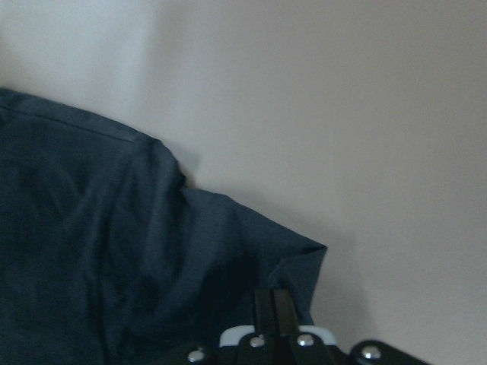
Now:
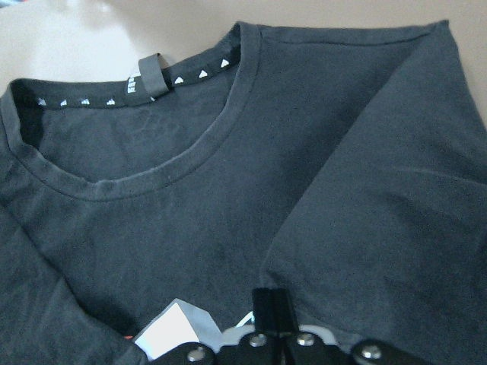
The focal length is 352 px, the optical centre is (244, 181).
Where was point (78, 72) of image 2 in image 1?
out of view
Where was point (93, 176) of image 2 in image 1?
out of view
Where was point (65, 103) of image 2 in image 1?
out of view
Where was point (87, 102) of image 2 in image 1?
out of view
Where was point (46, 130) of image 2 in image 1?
out of view
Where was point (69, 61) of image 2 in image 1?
out of view
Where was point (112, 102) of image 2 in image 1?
out of view
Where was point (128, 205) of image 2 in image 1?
out of view
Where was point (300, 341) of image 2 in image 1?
on the gripper
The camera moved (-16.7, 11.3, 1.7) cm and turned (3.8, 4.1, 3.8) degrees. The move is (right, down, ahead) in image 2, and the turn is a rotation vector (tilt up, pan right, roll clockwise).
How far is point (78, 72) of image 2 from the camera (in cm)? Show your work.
In image 1: out of view, so can't triangulate
Depth by eye ≈ 33.5 cm
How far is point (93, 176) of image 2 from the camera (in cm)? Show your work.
In image 1: out of view, so can't triangulate
Depth by eye ≈ 27.6 cm
